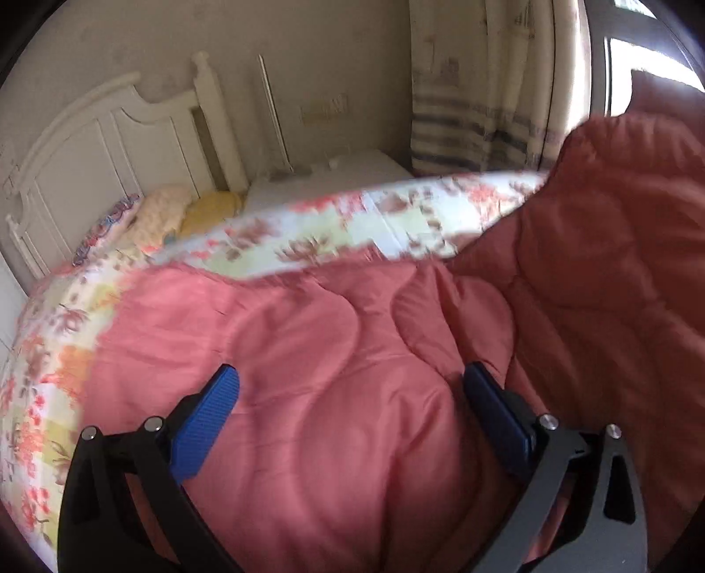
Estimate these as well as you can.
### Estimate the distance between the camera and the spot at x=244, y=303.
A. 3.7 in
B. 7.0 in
B.

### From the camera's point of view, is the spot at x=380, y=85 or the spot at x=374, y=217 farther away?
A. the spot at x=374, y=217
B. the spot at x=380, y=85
B.

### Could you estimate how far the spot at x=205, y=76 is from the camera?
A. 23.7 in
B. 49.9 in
A.

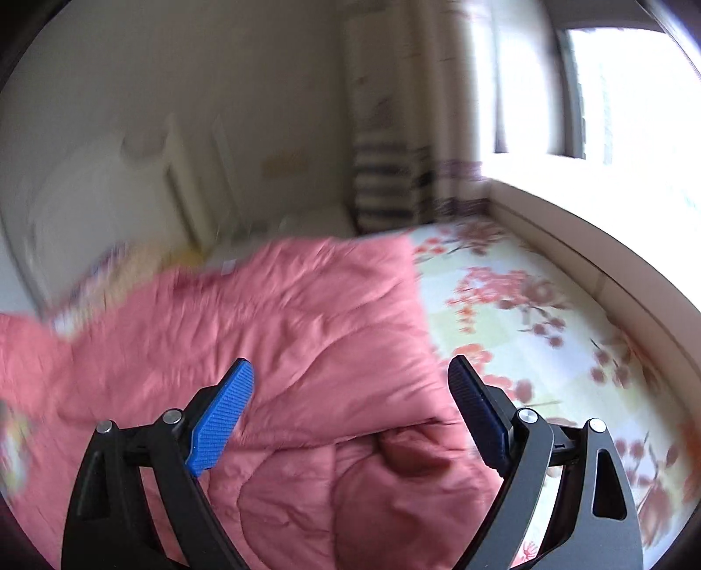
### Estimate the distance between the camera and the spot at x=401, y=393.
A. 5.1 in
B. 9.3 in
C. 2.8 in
A.

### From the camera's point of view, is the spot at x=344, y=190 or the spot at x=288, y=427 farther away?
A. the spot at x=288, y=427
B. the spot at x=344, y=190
B.

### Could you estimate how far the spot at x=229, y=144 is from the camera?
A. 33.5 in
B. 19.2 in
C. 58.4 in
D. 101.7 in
A.

